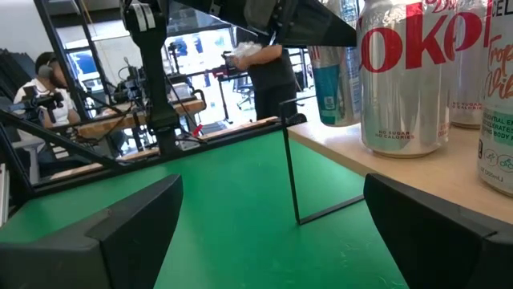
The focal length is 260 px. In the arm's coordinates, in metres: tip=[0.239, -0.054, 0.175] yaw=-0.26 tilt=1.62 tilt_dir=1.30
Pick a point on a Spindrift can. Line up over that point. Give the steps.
Spindrift can: pixel (333, 60)
Where the gripper would land: below the image
Gap right in the image ~ 0.071 m
Gap up in the image ~ 0.164 m
Image right, in the arm's axes = (cos(yaw), sin(yaw)) = (cos(-0.26), sin(-0.26)) = (0.966, -0.257)
Image up, in the arm's axes = (-sin(yaw), cos(yaw)) = (0.257, 0.966)
Move = gap right * image right + gap up * image up = 0.071 * (0.966, -0.257) + 0.164 * (0.257, 0.966) = (0.111, 0.140) m
Target = tip + move = (0.239, -0.054) + (0.111, 0.140) = (0.350, 0.086) m
Length of the move = sqrt(0.111**2 + 0.140**2) = 0.179 m
Lined up before the move (within 0.02 m)? 0.179 >= 0.02, so no
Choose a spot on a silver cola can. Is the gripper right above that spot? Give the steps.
Silver cola can: pixel (405, 29)
Where the gripper would land: below the image
Gap right in the image ~ 0.096 m
Gap up in the image ~ 0.083 m
Image right, in the arm's axes = (cos(yaw), sin(yaw)) = (cos(-0.26), sin(-0.26)) = (0.966, -0.257)
Image up, in the arm's axes = (-sin(yaw), cos(yaw)) = (0.257, 0.966)
Move = gap right * image right + gap up * image up = 0.096 * (0.966, -0.257) + 0.083 * (0.257, 0.966) = (0.114, 0.056) m
Target = tip + move = (0.239, -0.054) + (0.114, 0.056) = (0.353, 0.002) m
Length of the move = sqrt(0.114**2 + 0.056**2) = 0.127 m
Lined up (within 0.02 m)? 0.127 >= 0.02, so no
